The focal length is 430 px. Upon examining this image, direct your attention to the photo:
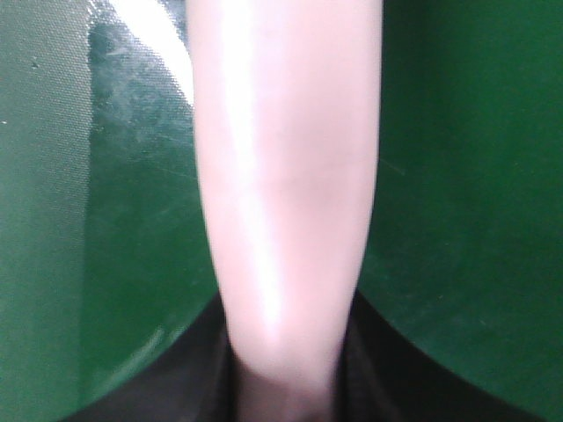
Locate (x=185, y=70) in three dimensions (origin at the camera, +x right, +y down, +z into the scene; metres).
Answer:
(-0.039, -0.050, 0.175)

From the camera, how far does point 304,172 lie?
0.293ft

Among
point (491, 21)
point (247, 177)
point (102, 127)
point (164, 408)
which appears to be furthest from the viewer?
point (102, 127)

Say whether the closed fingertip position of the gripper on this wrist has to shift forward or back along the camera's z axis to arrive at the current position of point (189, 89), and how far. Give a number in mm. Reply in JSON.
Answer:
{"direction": "forward", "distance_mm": 44}

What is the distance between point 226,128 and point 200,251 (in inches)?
5.11

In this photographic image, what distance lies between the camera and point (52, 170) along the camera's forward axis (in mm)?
202

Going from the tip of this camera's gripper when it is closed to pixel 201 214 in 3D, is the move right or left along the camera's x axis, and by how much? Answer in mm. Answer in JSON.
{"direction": "left", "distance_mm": 38}

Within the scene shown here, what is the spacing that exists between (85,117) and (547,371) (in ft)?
0.798

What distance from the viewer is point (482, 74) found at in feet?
0.588

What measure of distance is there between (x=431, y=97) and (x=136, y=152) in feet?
0.429

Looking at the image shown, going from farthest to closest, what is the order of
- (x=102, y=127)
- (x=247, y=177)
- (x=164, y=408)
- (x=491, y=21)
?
(x=102, y=127) → (x=491, y=21) → (x=247, y=177) → (x=164, y=408)

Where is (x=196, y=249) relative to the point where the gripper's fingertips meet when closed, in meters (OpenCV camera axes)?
(-0.041, -0.005, 0.085)

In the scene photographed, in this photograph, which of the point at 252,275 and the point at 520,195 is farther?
the point at 520,195

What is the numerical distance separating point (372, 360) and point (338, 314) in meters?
0.018

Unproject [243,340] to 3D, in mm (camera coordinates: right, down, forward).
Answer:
(-8, 31, 93)

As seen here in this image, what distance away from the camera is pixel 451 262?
0.646ft

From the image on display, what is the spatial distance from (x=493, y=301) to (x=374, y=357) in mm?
147

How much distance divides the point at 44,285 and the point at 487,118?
217mm

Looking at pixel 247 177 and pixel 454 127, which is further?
pixel 454 127

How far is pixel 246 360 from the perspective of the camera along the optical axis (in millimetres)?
92

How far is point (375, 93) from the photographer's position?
99mm

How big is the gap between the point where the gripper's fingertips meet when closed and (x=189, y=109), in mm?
103

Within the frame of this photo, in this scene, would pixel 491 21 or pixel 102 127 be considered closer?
pixel 491 21

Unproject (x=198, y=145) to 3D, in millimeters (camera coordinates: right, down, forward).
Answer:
(-18, -11, 92)

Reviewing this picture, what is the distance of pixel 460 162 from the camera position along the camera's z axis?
0.187 m

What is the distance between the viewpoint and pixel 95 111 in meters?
0.195

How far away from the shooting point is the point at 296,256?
92mm
